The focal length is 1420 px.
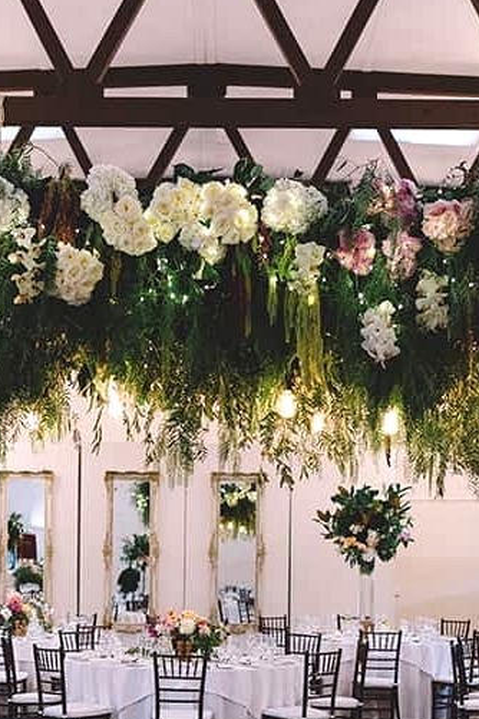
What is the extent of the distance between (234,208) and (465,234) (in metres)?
0.44

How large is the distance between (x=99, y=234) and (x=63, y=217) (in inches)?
3.2

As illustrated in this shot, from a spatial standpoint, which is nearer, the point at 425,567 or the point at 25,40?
the point at 25,40

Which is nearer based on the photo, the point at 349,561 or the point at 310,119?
the point at 310,119

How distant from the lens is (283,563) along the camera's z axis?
51.9 ft

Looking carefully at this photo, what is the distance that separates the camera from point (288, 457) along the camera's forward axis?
3167mm

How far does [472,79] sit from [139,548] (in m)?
6.39

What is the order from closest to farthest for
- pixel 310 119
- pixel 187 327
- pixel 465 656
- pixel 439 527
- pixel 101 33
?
pixel 187 327, pixel 310 119, pixel 101 33, pixel 465 656, pixel 439 527

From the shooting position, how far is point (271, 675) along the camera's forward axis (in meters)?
10.7

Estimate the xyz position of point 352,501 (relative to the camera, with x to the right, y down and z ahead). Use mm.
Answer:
(1081, 1365, 13649)

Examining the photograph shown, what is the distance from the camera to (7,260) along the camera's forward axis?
107 inches

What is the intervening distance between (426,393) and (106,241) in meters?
0.68

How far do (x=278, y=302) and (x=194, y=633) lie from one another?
800 cm

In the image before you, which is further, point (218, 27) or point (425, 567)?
point (425, 567)

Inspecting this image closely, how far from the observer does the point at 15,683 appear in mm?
11855

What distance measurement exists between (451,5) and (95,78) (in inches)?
119

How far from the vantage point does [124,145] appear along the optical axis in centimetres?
1428

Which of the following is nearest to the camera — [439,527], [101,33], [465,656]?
[101,33]

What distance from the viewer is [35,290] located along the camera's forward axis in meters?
2.70

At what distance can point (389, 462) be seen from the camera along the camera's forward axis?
118 inches

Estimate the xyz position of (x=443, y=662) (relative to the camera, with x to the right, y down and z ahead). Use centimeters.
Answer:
(195, 288, 1344)

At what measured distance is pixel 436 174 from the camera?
14822 mm

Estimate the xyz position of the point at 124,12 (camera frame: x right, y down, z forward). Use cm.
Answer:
(-68, -202, 848)
